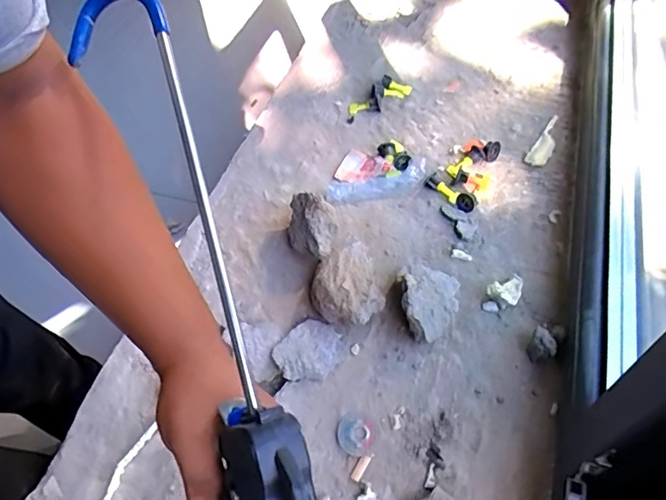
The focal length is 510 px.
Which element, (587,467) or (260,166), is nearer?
(587,467)

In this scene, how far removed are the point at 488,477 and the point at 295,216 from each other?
1.393 ft

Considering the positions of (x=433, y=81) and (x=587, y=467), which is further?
(x=433, y=81)

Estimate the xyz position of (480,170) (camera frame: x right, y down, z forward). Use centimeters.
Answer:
(24.7, -13.3, 85.7)

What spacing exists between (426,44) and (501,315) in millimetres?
658

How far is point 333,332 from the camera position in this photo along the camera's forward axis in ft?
2.220

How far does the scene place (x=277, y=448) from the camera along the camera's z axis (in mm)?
271

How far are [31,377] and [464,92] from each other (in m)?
0.932

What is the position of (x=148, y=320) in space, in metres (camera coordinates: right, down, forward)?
(-0.138, 0.053, 0.381)

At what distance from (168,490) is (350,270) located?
1.127 feet

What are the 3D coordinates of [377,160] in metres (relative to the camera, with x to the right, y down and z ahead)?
(0.075, -0.153, 0.869)

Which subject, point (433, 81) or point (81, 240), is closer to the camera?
point (81, 240)

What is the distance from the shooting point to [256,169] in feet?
2.912

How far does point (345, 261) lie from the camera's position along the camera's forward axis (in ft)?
2.282

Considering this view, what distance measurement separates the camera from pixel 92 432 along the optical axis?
0.633 m

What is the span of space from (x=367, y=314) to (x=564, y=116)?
561mm

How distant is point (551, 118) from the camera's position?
3.048 feet

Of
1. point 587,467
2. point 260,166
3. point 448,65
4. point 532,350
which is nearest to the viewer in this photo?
point 587,467

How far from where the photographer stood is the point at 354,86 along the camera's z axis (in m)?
1.034

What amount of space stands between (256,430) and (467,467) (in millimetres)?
388

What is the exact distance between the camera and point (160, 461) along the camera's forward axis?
606 mm

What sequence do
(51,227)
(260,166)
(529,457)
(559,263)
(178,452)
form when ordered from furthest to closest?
(260,166) → (559,263) → (529,457) → (51,227) → (178,452)

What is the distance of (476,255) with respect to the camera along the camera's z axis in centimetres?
75.3
